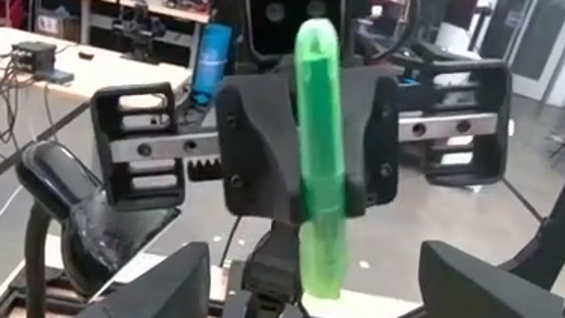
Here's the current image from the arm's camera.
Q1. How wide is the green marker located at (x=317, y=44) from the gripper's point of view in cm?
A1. The green marker located at (x=317, y=44) is roughly 1 centimetre across.

